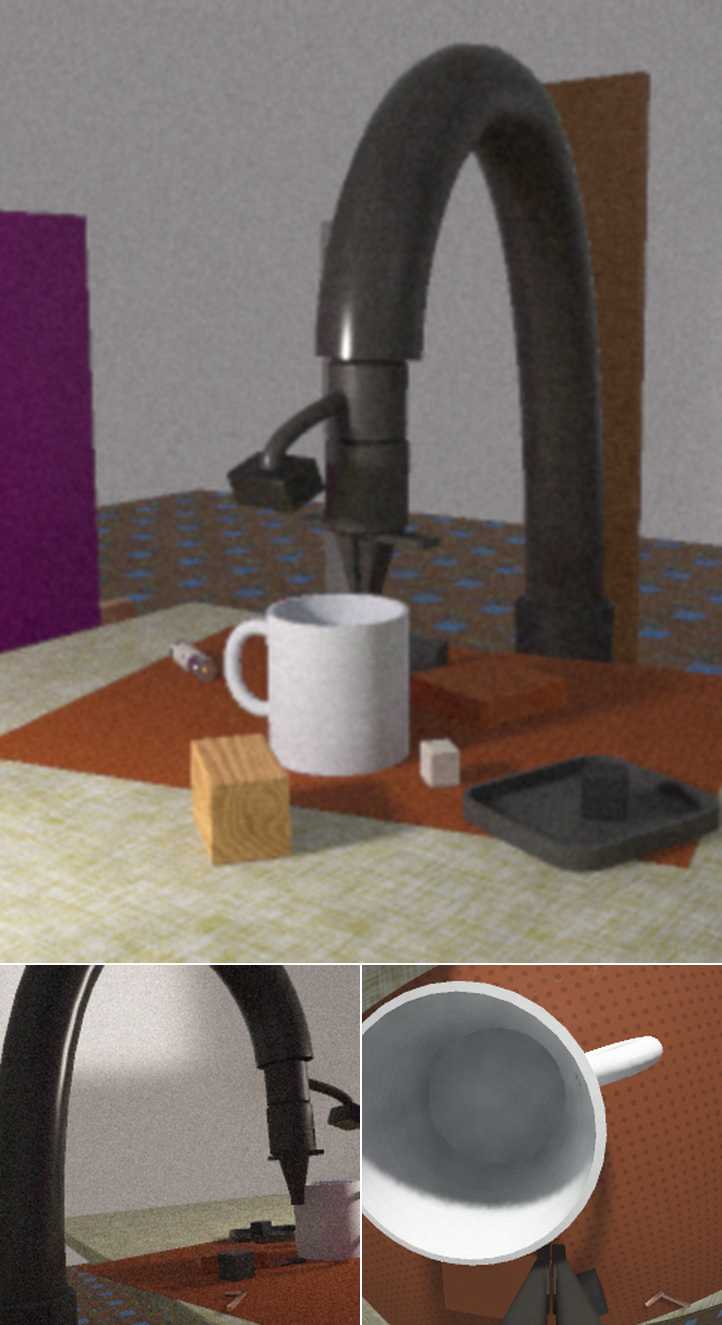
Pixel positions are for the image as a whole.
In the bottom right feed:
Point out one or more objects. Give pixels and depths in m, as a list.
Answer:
- mug (472,1120): 0.165 m
- box (485,1285): 0.188 m
- hex key (669,1296): 0.219 m

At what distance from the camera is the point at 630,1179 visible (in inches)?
7.22

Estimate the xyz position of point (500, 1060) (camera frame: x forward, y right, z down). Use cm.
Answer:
(15.4, -2.4, -5.0)

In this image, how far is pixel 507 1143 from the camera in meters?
0.17

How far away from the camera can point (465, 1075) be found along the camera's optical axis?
0.16m

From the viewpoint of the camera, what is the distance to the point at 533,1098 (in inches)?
6.37

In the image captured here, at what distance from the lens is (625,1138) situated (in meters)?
0.17

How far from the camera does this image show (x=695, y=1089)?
0.16 metres

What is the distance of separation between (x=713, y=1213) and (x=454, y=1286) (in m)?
0.23

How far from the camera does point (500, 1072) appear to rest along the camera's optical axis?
0.16m

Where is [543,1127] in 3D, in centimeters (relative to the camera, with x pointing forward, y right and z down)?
(16.7, 0.1, -1.1)

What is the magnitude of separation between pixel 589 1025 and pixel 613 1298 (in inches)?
9.15

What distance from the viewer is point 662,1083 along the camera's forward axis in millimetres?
163
